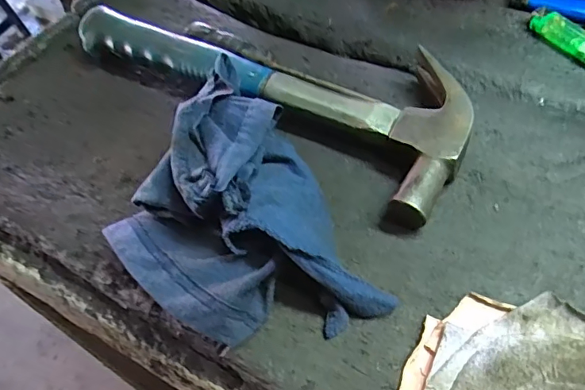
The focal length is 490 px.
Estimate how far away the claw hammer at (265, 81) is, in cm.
38.3
